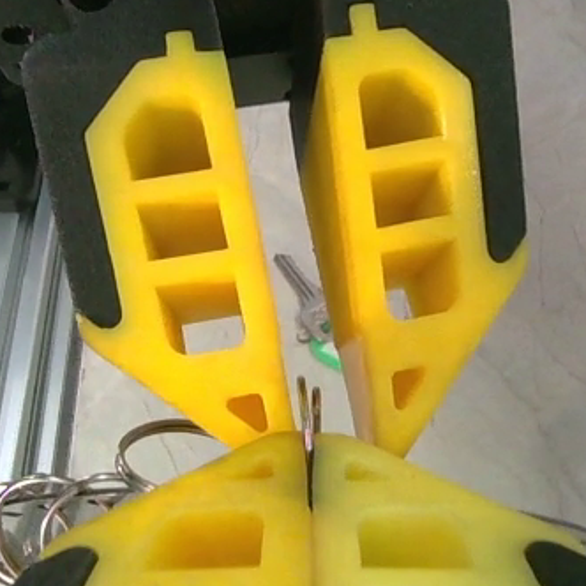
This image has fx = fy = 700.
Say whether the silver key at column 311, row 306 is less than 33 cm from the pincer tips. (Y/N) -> Y
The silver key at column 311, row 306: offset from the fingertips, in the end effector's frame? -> right 0.4 cm, down 11.2 cm and forward 20.7 cm
